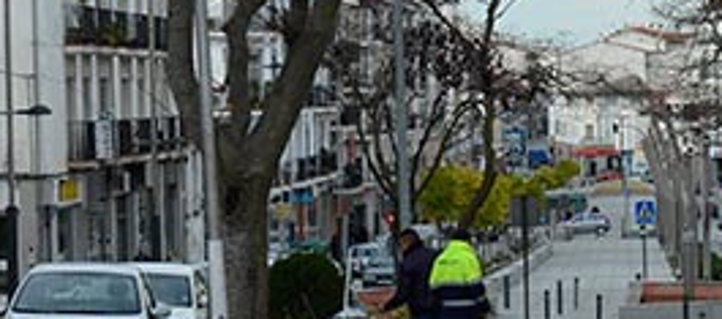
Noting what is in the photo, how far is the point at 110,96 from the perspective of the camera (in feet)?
252

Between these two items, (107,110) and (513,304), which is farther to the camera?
(107,110)

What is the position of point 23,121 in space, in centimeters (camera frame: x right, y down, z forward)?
(-855, -96, 6868)

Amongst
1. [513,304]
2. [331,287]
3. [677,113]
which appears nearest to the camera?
[331,287]

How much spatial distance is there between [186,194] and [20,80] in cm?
1118

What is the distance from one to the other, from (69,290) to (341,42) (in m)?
31.5

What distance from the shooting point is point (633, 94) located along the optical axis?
49.3 meters

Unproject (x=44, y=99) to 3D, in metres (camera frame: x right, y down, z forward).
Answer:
(-8.10, -1.53, 69.55)

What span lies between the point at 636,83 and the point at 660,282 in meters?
12.9

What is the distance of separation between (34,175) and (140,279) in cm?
4075

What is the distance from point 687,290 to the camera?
5418 centimetres

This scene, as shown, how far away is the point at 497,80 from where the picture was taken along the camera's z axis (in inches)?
2137

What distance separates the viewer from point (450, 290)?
21.6m

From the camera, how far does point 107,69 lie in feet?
250

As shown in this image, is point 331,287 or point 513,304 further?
point 513,304

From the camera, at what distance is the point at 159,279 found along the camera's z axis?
103 ft

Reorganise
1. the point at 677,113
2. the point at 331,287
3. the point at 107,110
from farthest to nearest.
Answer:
the point at 107,110
the point at 677,113
the point at 331,287

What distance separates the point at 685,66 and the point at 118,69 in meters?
38.9

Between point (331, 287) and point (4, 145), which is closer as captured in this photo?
point (331, 287)

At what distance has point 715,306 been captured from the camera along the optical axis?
50.3 meters

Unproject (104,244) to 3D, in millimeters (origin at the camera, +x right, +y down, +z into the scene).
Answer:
(-7204, 2386, 76087)

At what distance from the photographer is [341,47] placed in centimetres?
5640

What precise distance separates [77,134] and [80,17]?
10.3ft
